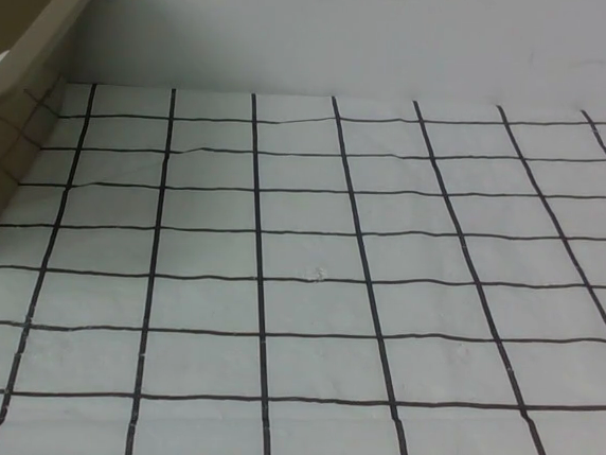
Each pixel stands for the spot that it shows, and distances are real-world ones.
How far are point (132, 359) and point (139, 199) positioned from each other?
12.4 cm

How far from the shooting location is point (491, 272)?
439mm

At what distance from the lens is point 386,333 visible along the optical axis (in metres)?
0.393

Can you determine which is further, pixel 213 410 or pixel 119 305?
pixel 119 305

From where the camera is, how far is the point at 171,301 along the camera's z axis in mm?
400

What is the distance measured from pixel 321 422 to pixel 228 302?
8.0cm

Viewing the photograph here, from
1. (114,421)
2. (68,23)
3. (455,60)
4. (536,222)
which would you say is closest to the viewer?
(114,421)

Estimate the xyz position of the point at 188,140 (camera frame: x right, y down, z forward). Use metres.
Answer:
(-0.063, -0.048, 0.529)

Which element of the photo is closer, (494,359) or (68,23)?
(494,359)

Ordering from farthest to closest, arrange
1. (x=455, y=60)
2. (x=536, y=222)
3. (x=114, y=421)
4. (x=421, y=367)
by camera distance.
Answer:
1. (x=455, y=60)
2. (x=536, y=222)
3. (x=421, y=367)
4. (x=114, y=421)

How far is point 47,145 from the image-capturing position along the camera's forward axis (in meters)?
0.512

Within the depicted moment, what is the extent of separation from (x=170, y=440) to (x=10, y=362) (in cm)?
7.6

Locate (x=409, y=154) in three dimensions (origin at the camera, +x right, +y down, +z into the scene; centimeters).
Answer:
(5.7, -3.9, 53.2)

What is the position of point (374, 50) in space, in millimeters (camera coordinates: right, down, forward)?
(41, -102, 575)

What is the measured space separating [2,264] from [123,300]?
60mm

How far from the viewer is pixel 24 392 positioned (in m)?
0.345

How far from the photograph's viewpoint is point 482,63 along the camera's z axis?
22.81 inches

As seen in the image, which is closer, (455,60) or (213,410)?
(213,410)

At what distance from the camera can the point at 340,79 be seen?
584mm

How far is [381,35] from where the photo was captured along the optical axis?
0.570 metres

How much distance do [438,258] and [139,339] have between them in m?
0.147

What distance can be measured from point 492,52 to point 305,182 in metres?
0.153

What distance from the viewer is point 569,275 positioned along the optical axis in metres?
0.442
